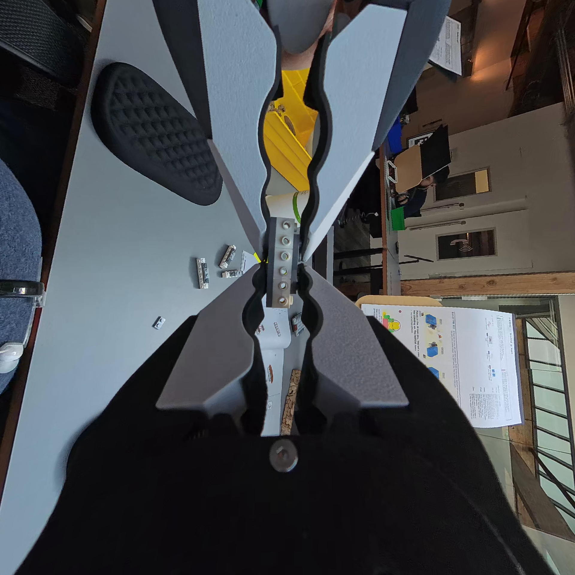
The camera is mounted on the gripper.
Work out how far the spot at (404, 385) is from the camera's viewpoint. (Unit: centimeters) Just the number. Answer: 6.8
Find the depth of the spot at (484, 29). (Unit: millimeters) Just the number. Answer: 4391
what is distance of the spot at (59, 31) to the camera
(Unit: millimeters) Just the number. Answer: 281
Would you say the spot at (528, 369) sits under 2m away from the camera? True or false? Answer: false
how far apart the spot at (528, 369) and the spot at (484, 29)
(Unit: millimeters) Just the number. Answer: 5976
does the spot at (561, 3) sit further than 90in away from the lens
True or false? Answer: true
